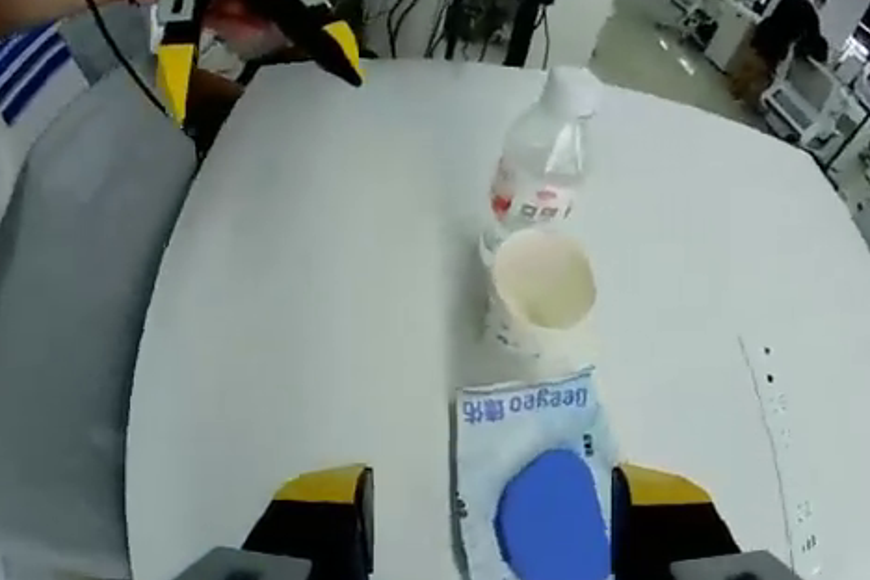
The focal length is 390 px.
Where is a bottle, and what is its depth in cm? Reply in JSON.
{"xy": [543, 162], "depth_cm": 22.3}
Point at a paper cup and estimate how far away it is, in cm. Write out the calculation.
Location: (543, 279)
Edges: (490, 302), (594, 305)
Span in pixels = √((594 − 490)² + (305 − 302)²) = 104 px
Actual span ≈ 6.3 cm
Depth = focal length × actual span ÷ span in pixels = 390 × 6.3 ÷ 104 = 23.6 cm
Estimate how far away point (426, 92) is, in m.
0.453
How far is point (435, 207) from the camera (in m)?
0.354
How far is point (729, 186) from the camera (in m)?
0.484
